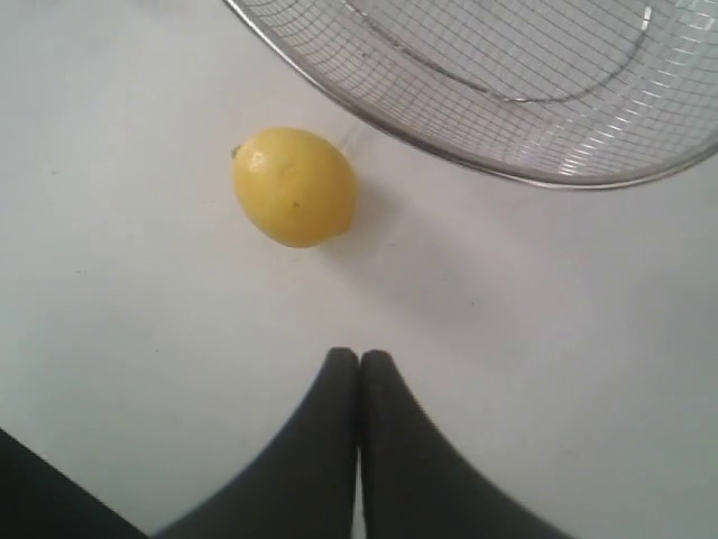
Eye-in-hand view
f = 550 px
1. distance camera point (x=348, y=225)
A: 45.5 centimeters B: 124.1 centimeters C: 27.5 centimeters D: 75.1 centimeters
C
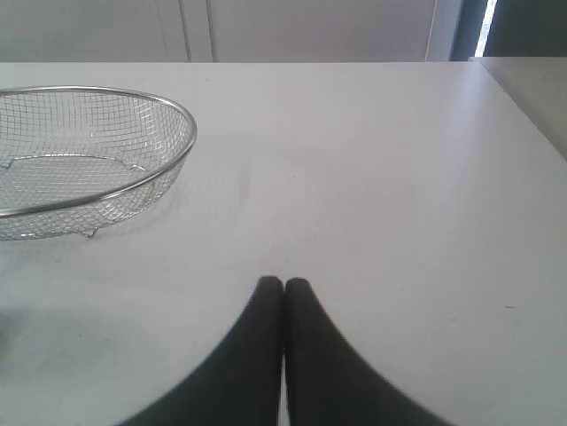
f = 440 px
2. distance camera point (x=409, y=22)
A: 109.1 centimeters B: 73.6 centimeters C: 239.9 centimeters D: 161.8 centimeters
A
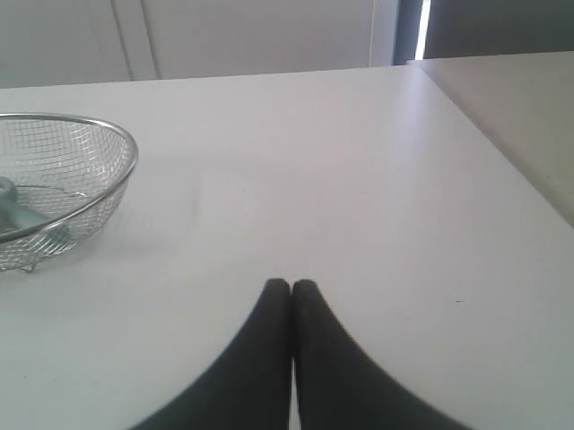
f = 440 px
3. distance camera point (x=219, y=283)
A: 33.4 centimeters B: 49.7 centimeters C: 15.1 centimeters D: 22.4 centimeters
A
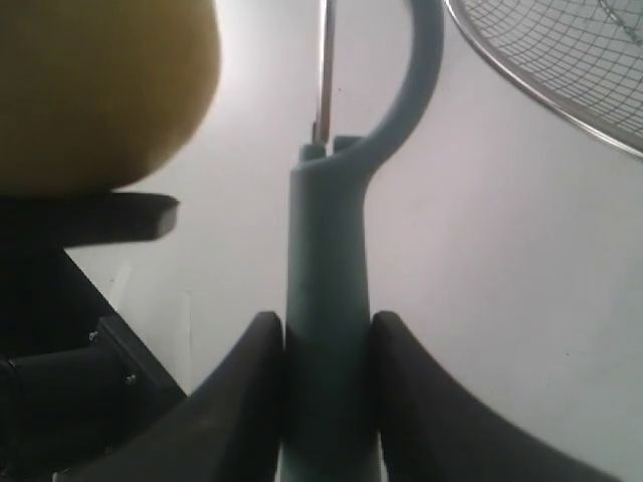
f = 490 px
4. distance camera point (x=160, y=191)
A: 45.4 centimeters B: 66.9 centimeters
A
